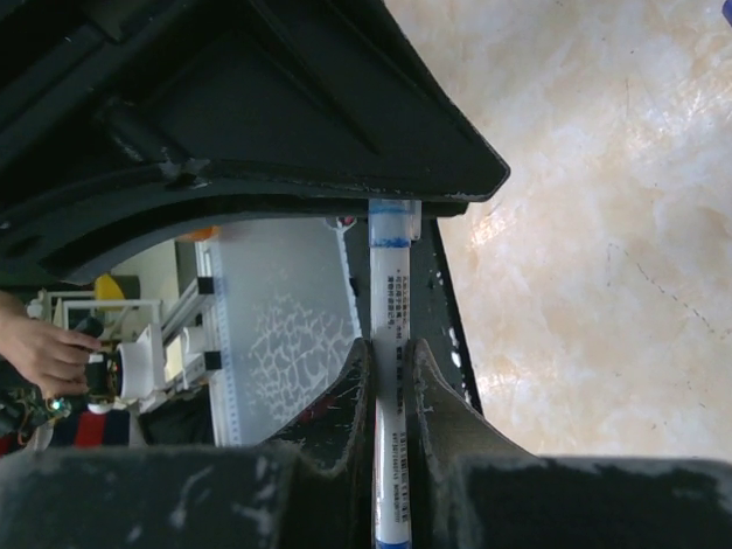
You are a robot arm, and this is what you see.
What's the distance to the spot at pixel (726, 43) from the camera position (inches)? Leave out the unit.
8.4
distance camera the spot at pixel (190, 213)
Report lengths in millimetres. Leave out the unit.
144
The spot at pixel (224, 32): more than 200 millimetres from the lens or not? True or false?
False.
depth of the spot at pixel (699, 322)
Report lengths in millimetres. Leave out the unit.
223
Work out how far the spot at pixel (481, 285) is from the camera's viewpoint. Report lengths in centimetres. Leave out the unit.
34.5
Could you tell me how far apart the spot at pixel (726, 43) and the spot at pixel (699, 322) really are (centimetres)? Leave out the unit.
12.8
